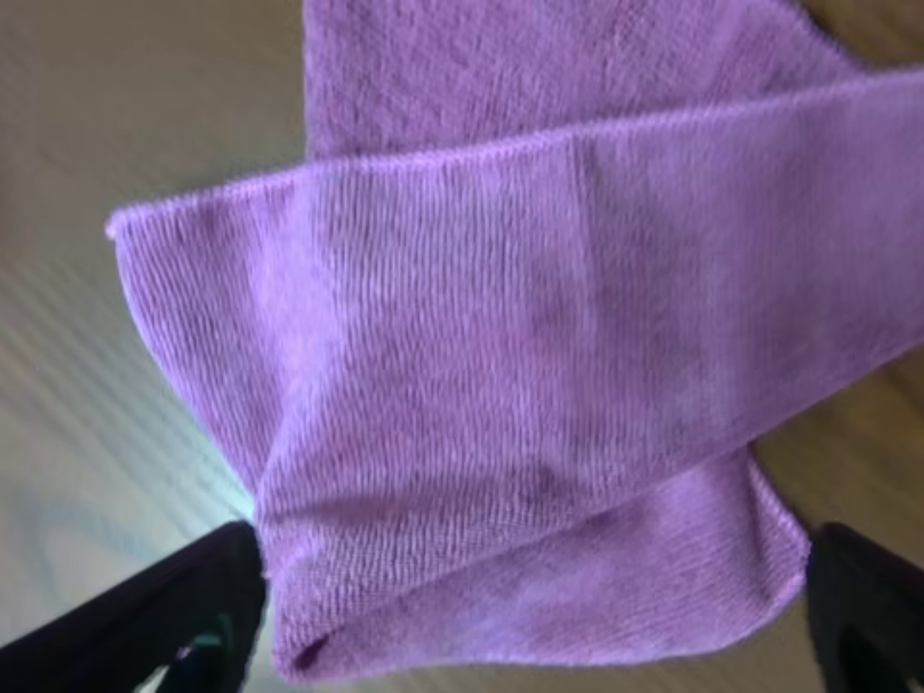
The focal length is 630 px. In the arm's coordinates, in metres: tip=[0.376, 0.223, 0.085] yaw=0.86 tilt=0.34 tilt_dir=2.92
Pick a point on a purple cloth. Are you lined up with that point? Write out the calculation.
Purple cloth: at (486, 335)
Going straight down, the gripper lands at: (577, 424)
Offset right in the image ≈ -0.027 m
Offset up in the image ≈ 0.025 m
Image right, in the arm's axes = (cos(yaw), sin(yaw)) = (cos(0.86), sin(0.86)) = (0.652, 0.758)
Image up, in the arm's axes = (-sin(yaw), cos(yaw)) = (-0.758, 0.652)
Move = offset right · image right + offset up · image up = -0.027 · (0.652, 0.758) + 0.025 · (-0.758, 0.652) = (-0.037, -0.004) m
New position = tip + move = (0.376, 0.223) + (-0.037, -0.004) = (0.339, 0.219) m
Length of the move = √((-0.037)² + (-0.004)²) = 0.037 m
Lined up (within 0.02 m)? 0.037 ≥ 0.02, so no
